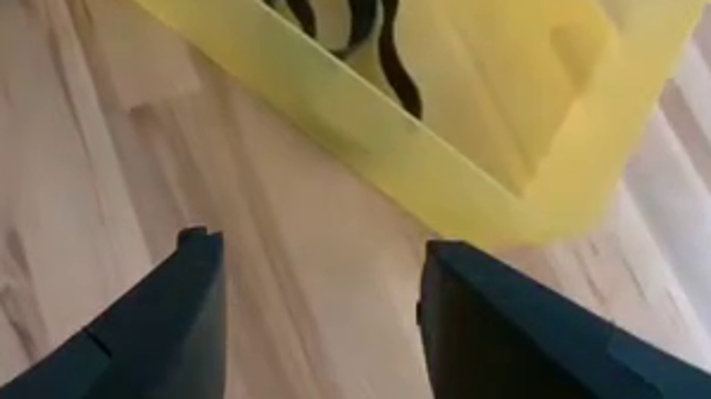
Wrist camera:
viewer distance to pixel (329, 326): 31.4 cm
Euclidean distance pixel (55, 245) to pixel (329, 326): 11.1 cm
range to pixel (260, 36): 29.3 cm
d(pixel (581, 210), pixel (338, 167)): 10.0 cm
